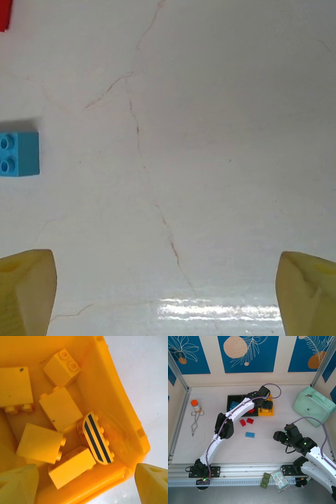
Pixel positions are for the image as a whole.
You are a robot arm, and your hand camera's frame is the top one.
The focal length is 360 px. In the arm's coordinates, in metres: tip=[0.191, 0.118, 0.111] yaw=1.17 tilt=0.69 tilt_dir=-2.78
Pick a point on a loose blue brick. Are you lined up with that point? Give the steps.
Loose blue brick: at (0, 154)
Going straight down, the gripper lands at: (263, 209)
Gap right in the picture ≈ -0.183 m
Gap up in the picture ≈ 0.025 m
Picture right, in the arm's axes = (cos(yaw), sin(yaw)) = (cos(1.17), sin(1.17)) = (0.390, 0.921)
Picture up, in the arm's axes = (-sin(yaw), cos(yaw)) = (-0.921, 0.390)
Move = gap right · picture right + gap up · picture up = -0.183 · (0.390, 0.921) + 0.025 · (-0.921, 0.390) = (-0.094, -0.159) m
Goal = tip + move = (0.191, 0.118) + (-0.094, -0.159) = (0.097, -0.041) m
Length of the move = √((-0.094)² + (-0.159)²) = 0.185 m
Lined up (within 0.02 m)? 0.185 ≥ 0.02, so no
